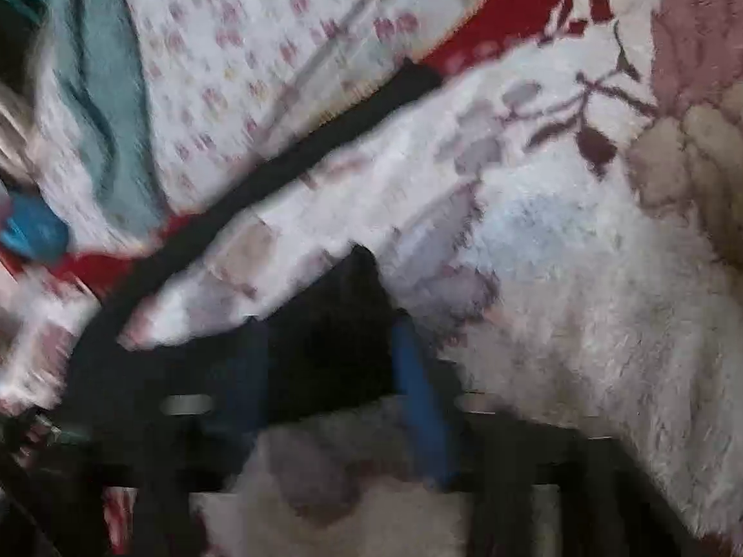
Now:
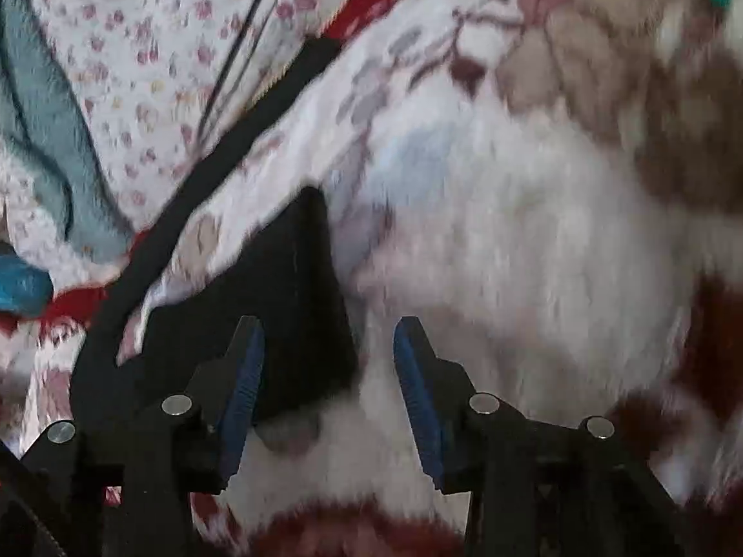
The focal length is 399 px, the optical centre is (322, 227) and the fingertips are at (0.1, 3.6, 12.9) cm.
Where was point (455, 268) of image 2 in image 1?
[561, 364]
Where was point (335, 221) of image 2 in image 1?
[429, 272]
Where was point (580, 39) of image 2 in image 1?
[721, 146]
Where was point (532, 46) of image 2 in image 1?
[665, 138]
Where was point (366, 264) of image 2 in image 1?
[456, 332]
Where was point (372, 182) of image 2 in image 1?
[478, 240]
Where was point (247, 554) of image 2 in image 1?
out of view
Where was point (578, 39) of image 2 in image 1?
[719, 146]
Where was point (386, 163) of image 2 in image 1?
[498, 224]
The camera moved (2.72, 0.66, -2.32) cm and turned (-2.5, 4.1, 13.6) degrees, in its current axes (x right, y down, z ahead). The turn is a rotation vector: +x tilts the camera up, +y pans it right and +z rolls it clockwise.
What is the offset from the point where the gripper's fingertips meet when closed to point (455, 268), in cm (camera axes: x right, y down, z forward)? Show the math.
Match in image 1: (561, 364)
Lens distortion: too large to triangulate
Depth by eye ≈ 12.8 cm
Right of the camera ≈ 4.4 cm
Down from the camera ≈ 1.4 cm
From the fingertips = (right, down, depth) − fingertips = (4.4, 1.4, 12.8) − (0.1, 3.6, 12.9) = (4.3, -2.2, -0.1) cm
If I closed now, would that point be between the fingertips? no
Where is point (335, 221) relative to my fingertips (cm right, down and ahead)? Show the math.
Match in image 1: (429, 272)
Lens distortion: small
With the camera's turn undone = (429, 272) rotated by (2.5, -4.1, -13.6) degrees = (404, 231)
Parallax in x = 404 − 335 = 69 px
Pixels from centre = 404 − 322 = 82 px
Depth = (focal length × move right − pixels from centre × move ahead) / parallax = (399 × 2.72 − 82 × (-2.32)) / 69 = (1085.28 − (-190.24)) / 69 = 1275.52 / 69 = 18.5 cm
Right of the camera = (x − centre x) × depth / focal length = (335 − 322) × 18.5 / 399 = 0.6 cm
Down from the camera = (y − centre y) × depth / focal length = (221 − 227) × 18.5 / 399 = -0.3 cm
From the fingertips = (right, down, depth) − fingertips = (0.6, -0.3, 18.5) − (0.1, 3.6, 12.9) = (0.5, -3.9, 5.6) cm
If I closed now, would that point be between the fingertips? no
